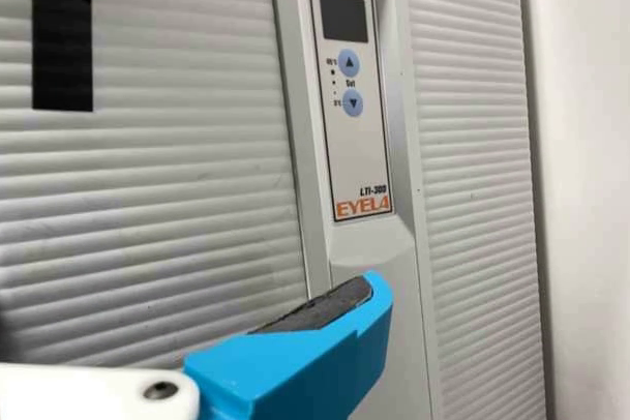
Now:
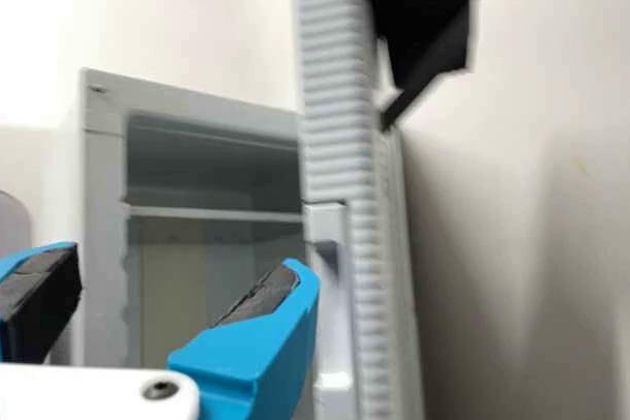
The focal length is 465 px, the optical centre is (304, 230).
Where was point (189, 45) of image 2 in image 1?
out of view
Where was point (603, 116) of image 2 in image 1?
out of view
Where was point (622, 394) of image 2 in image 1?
out of view
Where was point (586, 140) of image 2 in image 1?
out of view
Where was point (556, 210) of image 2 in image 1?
out of view
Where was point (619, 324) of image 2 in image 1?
out of view
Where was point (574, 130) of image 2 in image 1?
out of view
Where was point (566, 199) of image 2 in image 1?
out of view
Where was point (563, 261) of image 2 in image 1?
out of view
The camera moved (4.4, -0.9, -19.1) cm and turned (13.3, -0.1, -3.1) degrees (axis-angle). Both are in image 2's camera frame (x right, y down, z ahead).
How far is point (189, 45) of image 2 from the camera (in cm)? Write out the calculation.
Match in image 1: out of view, so can't triangulate
Depth by eye ≈ 56.7 cm
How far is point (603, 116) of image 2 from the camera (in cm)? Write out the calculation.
Match in image 1: out of view, so can't triangulate
Depth by eye ≈ 29.6 cm
